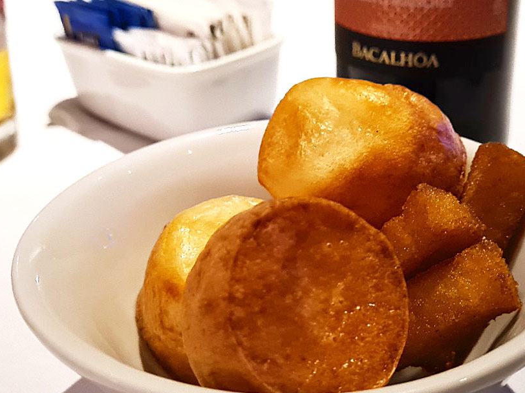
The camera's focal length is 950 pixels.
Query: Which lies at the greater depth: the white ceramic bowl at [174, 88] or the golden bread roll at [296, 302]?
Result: The white ceramic bowl
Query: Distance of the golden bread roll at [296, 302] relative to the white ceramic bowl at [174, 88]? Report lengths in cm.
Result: 20.0 centimeters
